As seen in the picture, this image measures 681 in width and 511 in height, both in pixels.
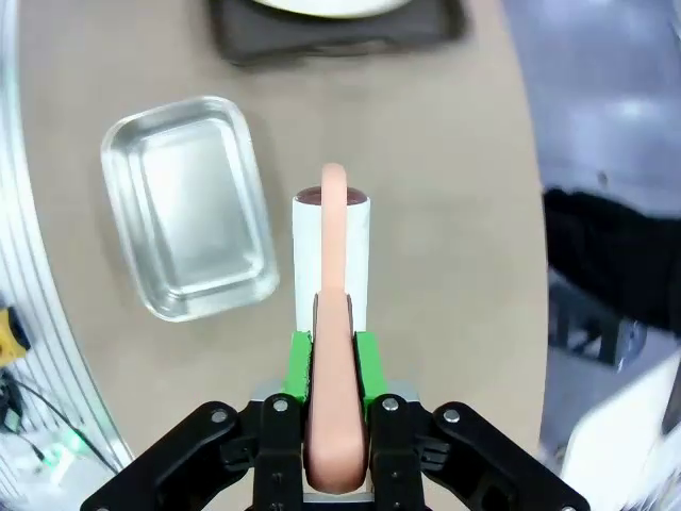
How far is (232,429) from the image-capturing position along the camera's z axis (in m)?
0.09

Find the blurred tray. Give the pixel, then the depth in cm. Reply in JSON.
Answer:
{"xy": [341, 37], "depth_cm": 35.9}

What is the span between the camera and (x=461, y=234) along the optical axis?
43.4cm

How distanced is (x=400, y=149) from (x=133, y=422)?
1.435 ft

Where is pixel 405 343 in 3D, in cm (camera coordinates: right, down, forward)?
(7.6, 9.4, 44.5)

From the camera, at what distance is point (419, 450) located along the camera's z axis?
0.10 meters

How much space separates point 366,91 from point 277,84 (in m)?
0.09

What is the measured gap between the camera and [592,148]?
4.309 feet

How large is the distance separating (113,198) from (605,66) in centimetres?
185.4

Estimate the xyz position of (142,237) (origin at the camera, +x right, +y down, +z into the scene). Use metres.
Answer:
(-0.188, -0.024, 0.333)

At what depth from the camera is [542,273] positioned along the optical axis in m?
0.47

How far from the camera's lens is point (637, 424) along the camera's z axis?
27.11 inches

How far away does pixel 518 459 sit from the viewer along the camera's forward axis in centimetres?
8.3

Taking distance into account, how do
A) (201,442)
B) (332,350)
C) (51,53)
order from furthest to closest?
(51,53), (332,350), (201,442)

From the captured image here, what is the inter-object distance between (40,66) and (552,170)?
1513 millimetres

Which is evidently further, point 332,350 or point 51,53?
point 51,53

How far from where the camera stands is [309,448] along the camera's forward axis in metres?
0.10
